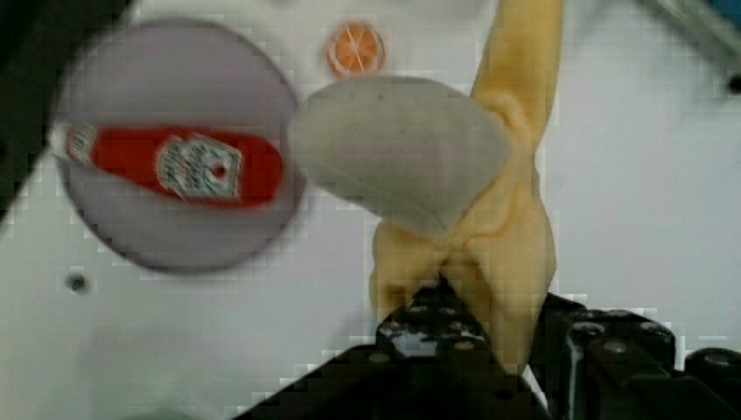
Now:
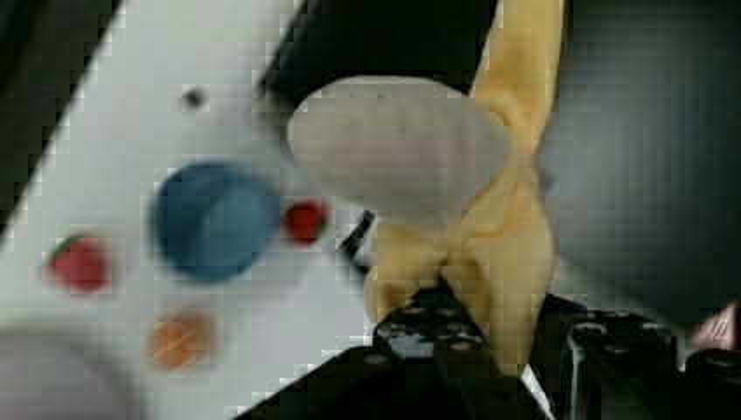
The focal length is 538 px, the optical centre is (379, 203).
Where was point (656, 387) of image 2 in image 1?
on the gripper
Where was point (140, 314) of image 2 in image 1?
out of view
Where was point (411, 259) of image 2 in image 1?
moved
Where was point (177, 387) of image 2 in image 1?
out of view
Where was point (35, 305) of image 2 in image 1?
out of view
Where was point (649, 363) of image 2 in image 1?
on the gripper
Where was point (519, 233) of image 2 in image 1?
moved
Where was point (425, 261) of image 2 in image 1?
moved
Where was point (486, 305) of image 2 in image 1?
moved
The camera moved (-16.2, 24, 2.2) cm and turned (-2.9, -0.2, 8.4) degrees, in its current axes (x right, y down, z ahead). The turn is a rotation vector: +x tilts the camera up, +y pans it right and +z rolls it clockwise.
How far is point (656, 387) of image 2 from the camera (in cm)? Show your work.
In image 1: it moves with the camera, so can't triangulate
Depth ≈ 9.5 cm
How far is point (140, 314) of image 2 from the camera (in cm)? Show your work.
In image 1: out of view, so can't triangulate
Depth ≈ 51.7 cm
